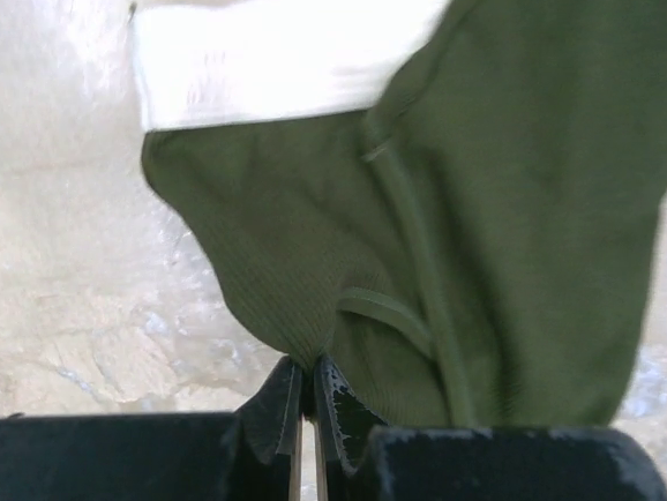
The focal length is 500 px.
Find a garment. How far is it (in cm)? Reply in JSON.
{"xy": [425, 227], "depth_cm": 18.6}
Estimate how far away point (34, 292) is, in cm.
20.2
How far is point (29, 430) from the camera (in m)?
0.033
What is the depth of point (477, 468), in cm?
3.1
